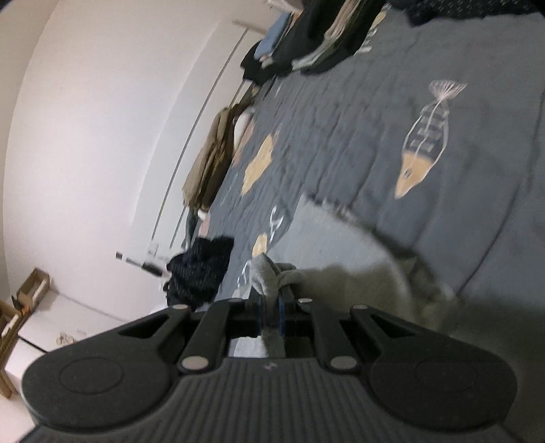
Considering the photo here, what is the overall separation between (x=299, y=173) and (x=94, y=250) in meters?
2.156

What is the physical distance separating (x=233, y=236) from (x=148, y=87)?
1403 millimetres

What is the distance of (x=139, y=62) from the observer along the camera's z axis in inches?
51.95

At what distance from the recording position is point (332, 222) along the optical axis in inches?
11.14

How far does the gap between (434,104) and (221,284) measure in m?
0.623

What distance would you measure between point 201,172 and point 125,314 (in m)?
1.819

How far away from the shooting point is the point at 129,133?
152.4cm

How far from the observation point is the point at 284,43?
1.809 feet

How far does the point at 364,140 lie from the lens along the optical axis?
303 millimetres

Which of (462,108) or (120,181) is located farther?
(120,181)

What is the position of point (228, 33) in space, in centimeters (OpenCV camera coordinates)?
(-28.2, -132.1, 132.5)

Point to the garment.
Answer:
[358, 279]

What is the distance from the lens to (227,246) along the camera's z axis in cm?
71.5

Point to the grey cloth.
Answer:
(272, 272)

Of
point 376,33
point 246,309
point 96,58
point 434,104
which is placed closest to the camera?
point 246,309

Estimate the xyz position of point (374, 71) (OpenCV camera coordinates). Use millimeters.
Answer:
(163, -247, 317)

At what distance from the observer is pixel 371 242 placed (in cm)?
20.2

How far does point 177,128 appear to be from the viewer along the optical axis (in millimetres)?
1547

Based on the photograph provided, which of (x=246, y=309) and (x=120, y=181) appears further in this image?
(x=120, y=181)
